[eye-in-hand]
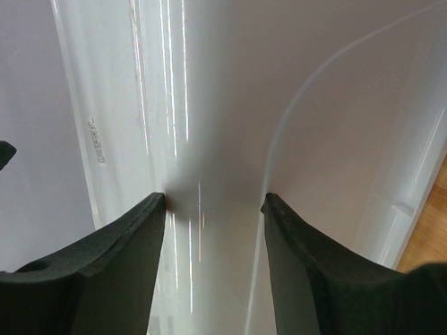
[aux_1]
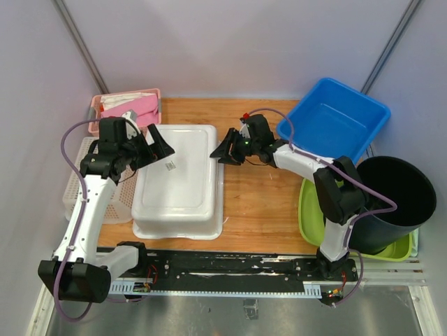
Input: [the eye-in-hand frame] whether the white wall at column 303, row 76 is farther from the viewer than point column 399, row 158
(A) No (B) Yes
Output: A
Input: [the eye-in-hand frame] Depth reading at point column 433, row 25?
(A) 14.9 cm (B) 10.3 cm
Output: A
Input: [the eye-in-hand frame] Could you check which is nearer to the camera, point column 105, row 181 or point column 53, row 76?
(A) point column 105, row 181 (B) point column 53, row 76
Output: A
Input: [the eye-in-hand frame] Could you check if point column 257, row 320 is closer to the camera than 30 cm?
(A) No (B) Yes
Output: B
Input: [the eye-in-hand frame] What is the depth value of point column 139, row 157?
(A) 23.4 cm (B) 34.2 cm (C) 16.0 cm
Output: C
